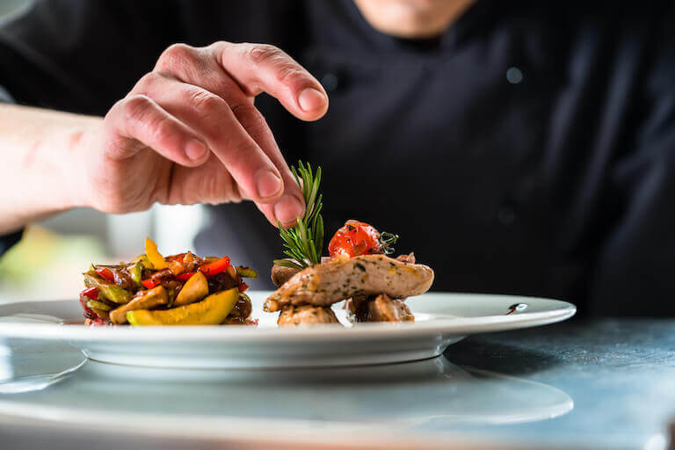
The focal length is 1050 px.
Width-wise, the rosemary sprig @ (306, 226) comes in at 2.2 cm.
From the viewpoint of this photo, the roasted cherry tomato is 53.7 cm away.
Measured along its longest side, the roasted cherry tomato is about 2.7 cm.
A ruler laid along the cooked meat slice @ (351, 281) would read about 7.2 cm.
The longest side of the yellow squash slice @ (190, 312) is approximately 4.8 cm.
